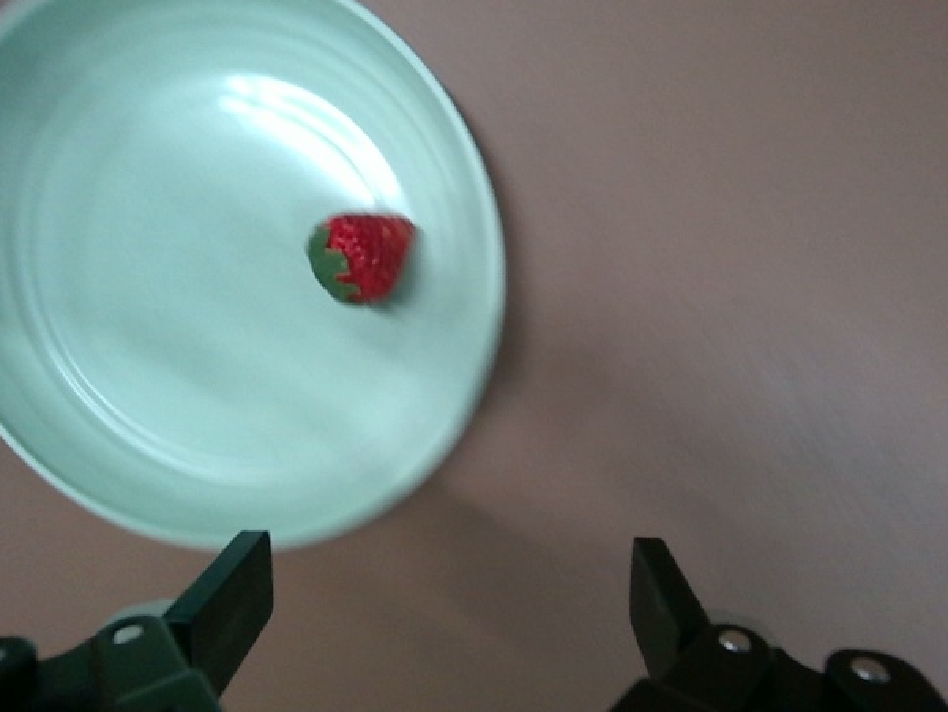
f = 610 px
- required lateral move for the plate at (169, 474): Left.
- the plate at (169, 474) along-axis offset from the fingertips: 6.6 cm.
